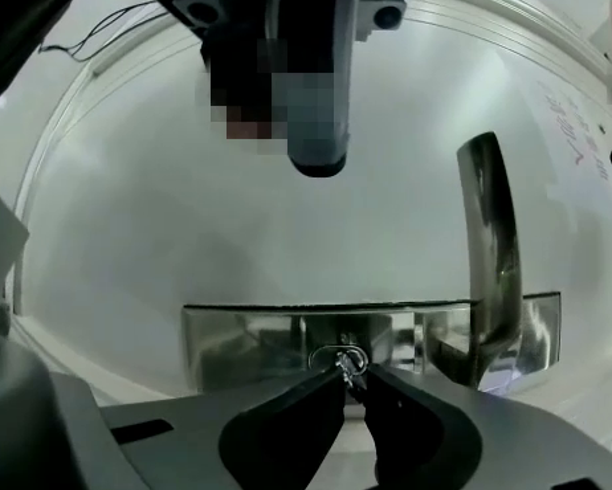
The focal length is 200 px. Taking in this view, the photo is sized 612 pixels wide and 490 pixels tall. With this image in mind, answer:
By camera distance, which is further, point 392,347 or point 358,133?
point 358,133

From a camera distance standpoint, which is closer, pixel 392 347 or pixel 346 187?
pixel 392 347

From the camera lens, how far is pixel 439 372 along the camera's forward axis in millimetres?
94

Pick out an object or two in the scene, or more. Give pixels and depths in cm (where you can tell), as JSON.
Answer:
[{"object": "metal lever handle", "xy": [490, 239], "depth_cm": 6.3}, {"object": "key", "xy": [343, 363]}, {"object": "shiny metal lock plate", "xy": [253, 338], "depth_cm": 13.9}]

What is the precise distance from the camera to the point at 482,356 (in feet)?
0.185

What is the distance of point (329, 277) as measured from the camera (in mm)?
145

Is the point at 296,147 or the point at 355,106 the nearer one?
the point at 296,147

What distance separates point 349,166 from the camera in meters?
0.162

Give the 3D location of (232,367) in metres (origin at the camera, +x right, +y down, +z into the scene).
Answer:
(-0.060, 0.091, 0.137)

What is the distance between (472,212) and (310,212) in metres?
0.113

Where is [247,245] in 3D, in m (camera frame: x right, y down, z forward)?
(-0.048, 0.000, 0.166)

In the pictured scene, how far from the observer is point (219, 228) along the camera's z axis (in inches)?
6.93

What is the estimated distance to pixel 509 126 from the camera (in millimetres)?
132

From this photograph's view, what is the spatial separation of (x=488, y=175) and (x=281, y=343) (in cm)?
15.6

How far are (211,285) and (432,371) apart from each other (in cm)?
18.2

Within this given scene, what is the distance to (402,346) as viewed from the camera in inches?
4.28

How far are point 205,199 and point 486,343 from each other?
0.231 meters

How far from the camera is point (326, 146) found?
7.5 cm
